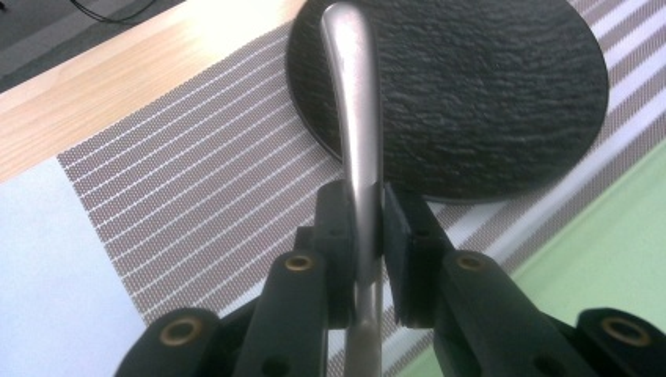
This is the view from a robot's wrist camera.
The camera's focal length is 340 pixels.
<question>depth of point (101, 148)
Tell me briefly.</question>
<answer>It's 227 millimeters away.</answer>
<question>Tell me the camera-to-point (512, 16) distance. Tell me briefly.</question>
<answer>Looks like 247 millimeters.</answer>
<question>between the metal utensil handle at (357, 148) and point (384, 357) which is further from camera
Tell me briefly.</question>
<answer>Point (384, 357) is further.</answer>
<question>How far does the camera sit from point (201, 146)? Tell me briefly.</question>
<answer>Maybe 226 millimeters.</answer>
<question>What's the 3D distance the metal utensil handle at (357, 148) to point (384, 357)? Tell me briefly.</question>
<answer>My estimate is 133 millimeters.</answer>
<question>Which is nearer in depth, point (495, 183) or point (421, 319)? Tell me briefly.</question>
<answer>Point (421, 319) is in front.</answer>
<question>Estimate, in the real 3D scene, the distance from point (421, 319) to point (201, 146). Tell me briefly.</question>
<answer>My estimate is 192 millimeters.</answer>
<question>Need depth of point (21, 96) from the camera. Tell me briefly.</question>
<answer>It's about 269 millimeters away.</answer>
